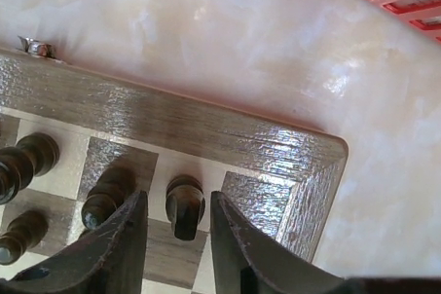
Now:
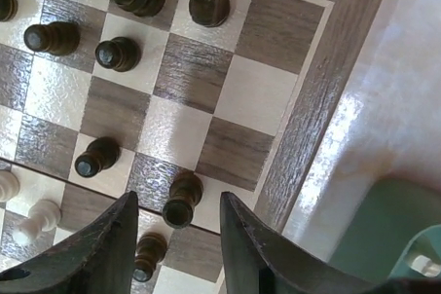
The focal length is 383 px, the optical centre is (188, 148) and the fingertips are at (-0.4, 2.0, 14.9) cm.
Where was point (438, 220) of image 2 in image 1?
out of view
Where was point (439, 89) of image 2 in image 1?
[394, 232]
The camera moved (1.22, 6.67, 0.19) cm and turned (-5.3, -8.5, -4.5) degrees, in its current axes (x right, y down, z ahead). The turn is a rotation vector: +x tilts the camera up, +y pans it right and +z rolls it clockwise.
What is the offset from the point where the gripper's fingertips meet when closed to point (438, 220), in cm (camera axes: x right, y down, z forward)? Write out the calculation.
Same point in image 1: out of view, so can't triangulate
Depth by eye ≈ 14.9 cm
Right of the camera ≈ 9.9 cm
Down from the camera ≈ 2.9 cm
Offset = (right, down, depth) - fingertips = (9.9, 2.9, 14.9) - (-0.4, 2.0, 14.9) = (10.3, 0.9, 0.0) cm
Is that point where the fingertips would close? no
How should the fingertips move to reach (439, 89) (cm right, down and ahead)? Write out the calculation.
Same point in image 1: (394, 232)
Lens distortion: small
With the camera's turn undone = (394, 232) rotated by (5.3, 8.5, 4.5) degrees = (463, 221)
Disparity in y = 221 - 89 = 132 px
Pixels from centre = 221 - 148 = 73 px
Depth = (focal length * move down - pixels from centre * move ahead) / disparity = (383 * 6.67 - 73 * 0.19) / 132 = (2554.61 - 13.87) / 132 = 2540.74 / 132 = 19.2 cm
Right of the camera ≈ 12.8 cm
Down from the camera ≈ -3.0 cm
Offset = (right, down, depth) - fingertips = (12.8, -3.0, 19.2) - (-0.4, 2.0, 14.9) = (13.2, -5.0, 4.3) cm
Is that point where the fingertips would close? no
